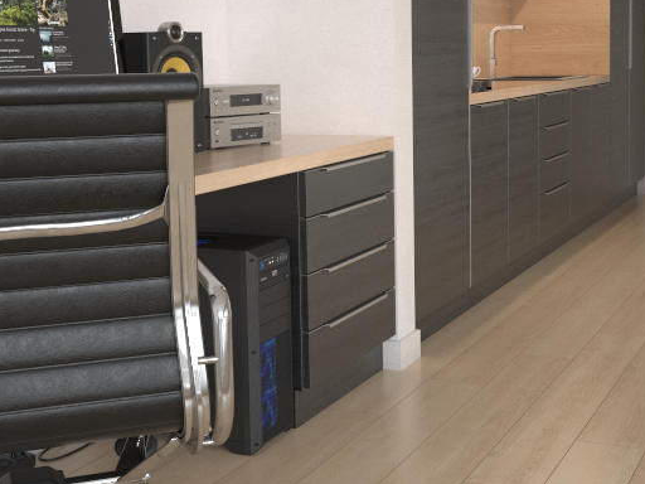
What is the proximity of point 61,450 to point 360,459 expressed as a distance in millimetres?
781

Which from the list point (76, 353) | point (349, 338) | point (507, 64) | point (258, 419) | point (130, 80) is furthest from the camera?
point (507, 64)

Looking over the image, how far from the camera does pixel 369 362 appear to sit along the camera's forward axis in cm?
352

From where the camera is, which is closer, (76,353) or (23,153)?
(23,153)

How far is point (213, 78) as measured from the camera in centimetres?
363

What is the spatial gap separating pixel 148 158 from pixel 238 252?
1.21 meters

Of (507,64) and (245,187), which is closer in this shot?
(245,187)

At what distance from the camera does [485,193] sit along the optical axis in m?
4.38

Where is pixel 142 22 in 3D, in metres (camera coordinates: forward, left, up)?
(3.25, 0.53, 0.65)

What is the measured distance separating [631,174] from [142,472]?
5856 mm

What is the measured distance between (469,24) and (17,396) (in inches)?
111

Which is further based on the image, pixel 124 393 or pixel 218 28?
pixel 218 28

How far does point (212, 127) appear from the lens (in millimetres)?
3082

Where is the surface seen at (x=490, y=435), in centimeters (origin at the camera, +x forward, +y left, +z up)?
(299, -44, -51)

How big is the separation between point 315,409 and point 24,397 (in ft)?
5.28

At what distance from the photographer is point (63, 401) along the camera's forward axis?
5.47ft

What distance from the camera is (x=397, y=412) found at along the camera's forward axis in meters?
3.19

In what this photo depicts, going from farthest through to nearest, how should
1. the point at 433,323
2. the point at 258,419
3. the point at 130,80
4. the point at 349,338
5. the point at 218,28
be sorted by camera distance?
the point at 433,323, the point at 218,28, the point at 349,338, the point at 258,419, the point at 130,80

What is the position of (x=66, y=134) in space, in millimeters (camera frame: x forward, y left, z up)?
(1544, 354, 149)

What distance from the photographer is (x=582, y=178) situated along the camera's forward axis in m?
5.91

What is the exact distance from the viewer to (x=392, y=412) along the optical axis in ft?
10.5

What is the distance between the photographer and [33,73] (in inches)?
103

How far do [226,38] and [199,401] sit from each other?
7.18 ft
